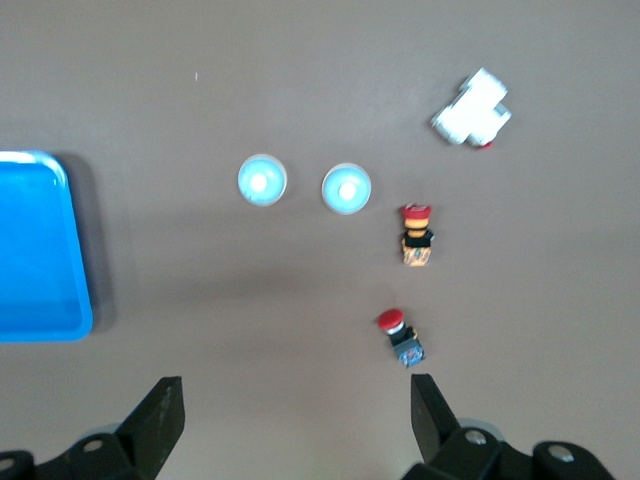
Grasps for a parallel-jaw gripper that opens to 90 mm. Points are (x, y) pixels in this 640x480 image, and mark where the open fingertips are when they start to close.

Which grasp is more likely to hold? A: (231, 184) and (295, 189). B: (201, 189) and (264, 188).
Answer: A

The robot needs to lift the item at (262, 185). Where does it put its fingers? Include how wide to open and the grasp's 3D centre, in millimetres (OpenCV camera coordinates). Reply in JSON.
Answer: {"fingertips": [[252, 151], [275, 209]], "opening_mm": 80, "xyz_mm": [-76, -79, 502]}

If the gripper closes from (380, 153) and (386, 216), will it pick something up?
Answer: No

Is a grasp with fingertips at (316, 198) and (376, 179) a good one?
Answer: Yes

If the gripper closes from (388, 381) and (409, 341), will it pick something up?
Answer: No

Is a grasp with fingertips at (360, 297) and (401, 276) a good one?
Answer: No

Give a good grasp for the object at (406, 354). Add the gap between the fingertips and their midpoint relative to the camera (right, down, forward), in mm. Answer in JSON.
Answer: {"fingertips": [[383, 343], [419, 325]], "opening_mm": 58, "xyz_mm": [113, 133, 552]}

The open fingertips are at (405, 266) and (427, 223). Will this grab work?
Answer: No

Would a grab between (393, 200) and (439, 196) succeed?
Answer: No

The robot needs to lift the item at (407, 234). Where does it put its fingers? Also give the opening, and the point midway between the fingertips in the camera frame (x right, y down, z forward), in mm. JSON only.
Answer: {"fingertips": [[394, 234], [438, 232]], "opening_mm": 59, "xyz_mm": [126, -11, 518]}

